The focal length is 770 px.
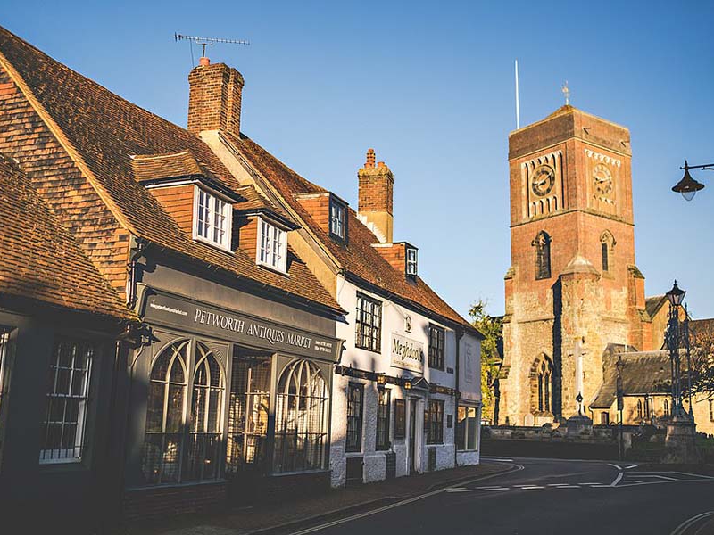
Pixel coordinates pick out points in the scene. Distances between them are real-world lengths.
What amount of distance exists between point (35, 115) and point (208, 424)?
679cm

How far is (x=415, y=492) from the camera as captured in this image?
20021 millimetres

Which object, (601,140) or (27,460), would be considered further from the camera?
(601,140)

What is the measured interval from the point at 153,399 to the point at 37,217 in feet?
12.4

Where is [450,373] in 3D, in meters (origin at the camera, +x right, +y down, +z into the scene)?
(3.54, 4.01, 29.22)

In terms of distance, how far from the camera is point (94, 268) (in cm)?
1323

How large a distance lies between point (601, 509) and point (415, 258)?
1367 cm

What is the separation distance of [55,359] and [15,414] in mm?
1182

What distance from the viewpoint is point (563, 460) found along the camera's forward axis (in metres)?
38.3

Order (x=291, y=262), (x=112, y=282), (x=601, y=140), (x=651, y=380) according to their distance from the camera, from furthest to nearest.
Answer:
1. (x=601, y=140)
2. (x=651, y=380)
3. (x=291, y=262)
4. (x=112, y=282)

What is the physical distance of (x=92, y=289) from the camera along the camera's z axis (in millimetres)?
12622

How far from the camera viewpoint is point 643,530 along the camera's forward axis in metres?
13.4

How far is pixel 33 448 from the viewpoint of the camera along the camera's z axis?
36.8ft

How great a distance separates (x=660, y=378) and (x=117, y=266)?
50.5 metres

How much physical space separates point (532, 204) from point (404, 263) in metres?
43.5

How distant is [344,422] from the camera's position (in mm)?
20295

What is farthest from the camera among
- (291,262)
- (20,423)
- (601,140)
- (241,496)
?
(601,140)

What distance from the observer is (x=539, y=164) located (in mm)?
68480

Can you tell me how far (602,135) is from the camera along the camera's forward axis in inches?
2641

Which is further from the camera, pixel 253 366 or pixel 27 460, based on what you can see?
pixel 253 366

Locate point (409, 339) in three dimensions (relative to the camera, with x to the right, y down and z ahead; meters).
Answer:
(1.71, 2.35, 25.15)

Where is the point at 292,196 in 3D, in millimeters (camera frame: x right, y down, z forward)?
(-1891, -2072, 22387)

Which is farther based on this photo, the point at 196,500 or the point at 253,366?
the point at 253,366
